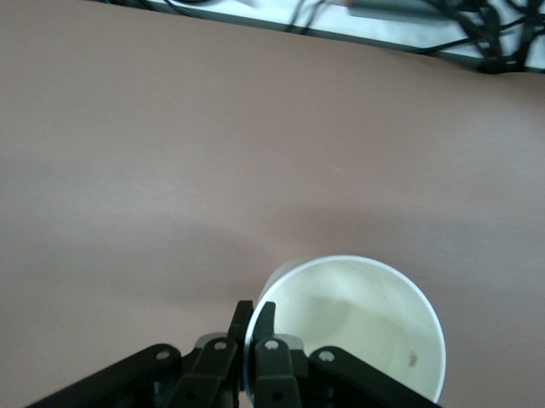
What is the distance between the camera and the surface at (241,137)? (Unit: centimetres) Its depth is about 29.2 centimetres.
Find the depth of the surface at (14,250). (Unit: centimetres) Roughly 28.6 centimetres from the viewpoint.
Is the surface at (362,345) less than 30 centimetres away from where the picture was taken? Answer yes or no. yes
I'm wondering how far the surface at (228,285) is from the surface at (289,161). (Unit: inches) Straight line: 4.7 inches.
